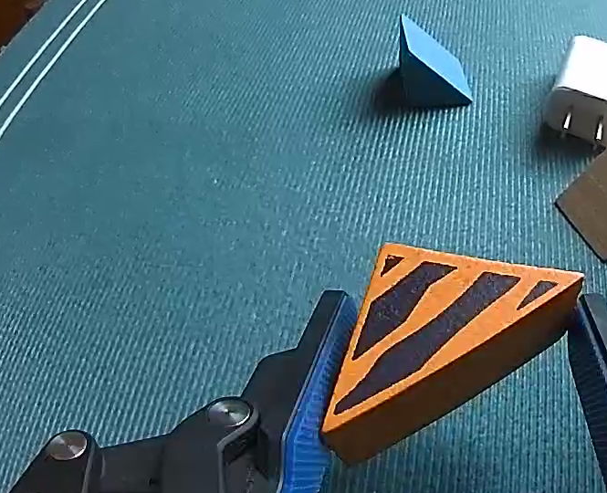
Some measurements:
### Given the spot at pixel (x=255, y=81) and the spot at pixel (x=392, y=260), return the one closer to the camera. Use a full sentence.
The nearer to the camera, of the spot at pixel (x=255, y=81) and the spot at pixel (x=392, y=260), is the spot at pixel (x=392, y=260).

### How far would I have to move to get from the spot at pixel (x=392, y=260) to the spot at pixel (x=522, y=395) in a straight line? Use a full sentence.
In the real scene, the spot at pixel (x=392, y=260) and the spot at pixel (x=522, y=395) are separated by 2.7 in, point to point.

### How do the spot at pixel (x=522, y=395) and the spot at pixel (x=512, y=157) compare, which is closer to the camera? Use a full sentence.
Of the spot at pixel (x=522, y=395) and the spot at pixel (x=512, y=157), the one in front from the camera's view is the spot at pixel (x=522, y=395).

### Tell me the distance from the camera to the spot at pixel (x=80, y=327). Use a full sentence.
From the viewpoint of this photo, the spot at pixel (x=80, y=327) is 6.8 in away.

